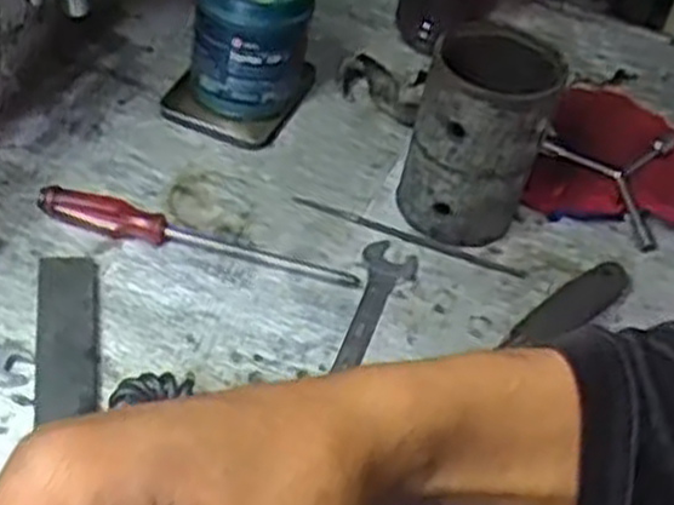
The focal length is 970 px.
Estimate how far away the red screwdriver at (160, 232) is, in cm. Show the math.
Edge pixels: (42, 187), (349, 287)
True size across the view ≈ 23.1 cm
Apparent size = sqrt((349 - 42)^2 + (287 - 187)^2) = 323 px
Distance from the camera = focal length * true size / apparent size = 970 * 23.1 / 323 = 69.4 cm
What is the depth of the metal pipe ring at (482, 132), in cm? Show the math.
Edge pixels: (513, 27), (433, 239)
True size across the view ≈ 16.4 cm
Apparent size = sqrt((513 - 433)^2 + (239 - 27)^2) = 227 px
Distance from the camera = focal length * true size / apparent size = 970 * 16.4 / 227 = 70.1 cm
